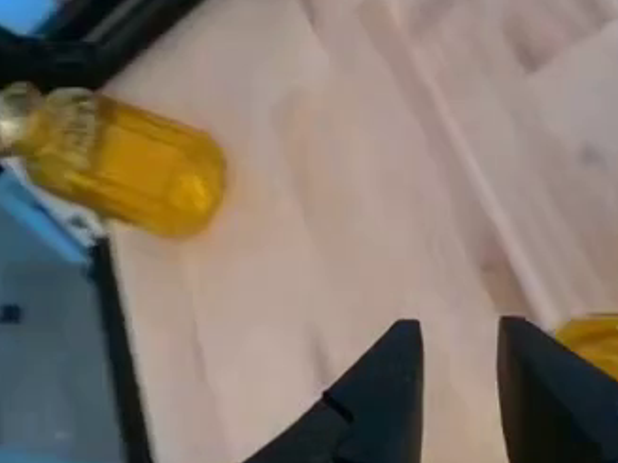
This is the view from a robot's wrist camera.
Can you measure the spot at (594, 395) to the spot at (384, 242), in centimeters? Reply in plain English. The actual distance between the spot at (594, 395) and the spot at (384, 242) is close to 22.8 centimeters.
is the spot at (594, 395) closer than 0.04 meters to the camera No.
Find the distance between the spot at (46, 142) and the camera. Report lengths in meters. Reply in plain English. Measured from the camera, the spot at (46, 142) is 0.303 meters away.
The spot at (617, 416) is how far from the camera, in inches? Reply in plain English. The estimated depth of the spot at (617, 416) from the camera is 2.5 inches.
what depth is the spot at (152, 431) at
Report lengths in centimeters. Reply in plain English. The range from the camera to the spot at (152, 431) is 36.1 centimeters.
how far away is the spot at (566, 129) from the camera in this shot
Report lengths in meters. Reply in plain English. The distance from the camera to the spot at (566, 129) is 0.255 meters.
